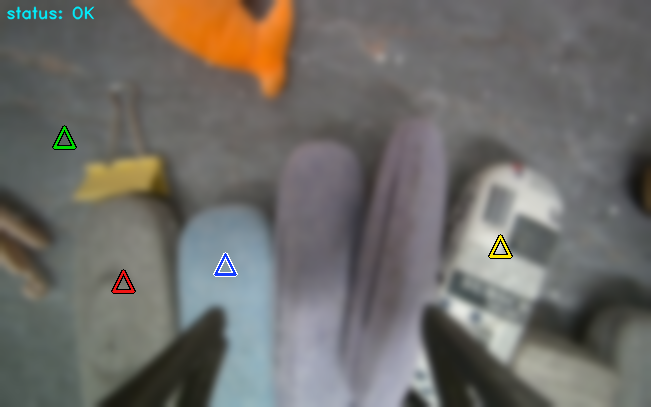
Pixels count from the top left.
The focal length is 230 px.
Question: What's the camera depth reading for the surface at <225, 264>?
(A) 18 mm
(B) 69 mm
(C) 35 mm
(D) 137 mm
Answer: D

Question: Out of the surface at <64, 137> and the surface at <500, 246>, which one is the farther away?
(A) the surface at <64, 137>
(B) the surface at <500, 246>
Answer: A

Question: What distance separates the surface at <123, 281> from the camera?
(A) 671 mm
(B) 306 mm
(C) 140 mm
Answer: C

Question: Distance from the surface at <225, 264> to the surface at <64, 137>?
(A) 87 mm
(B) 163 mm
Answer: B

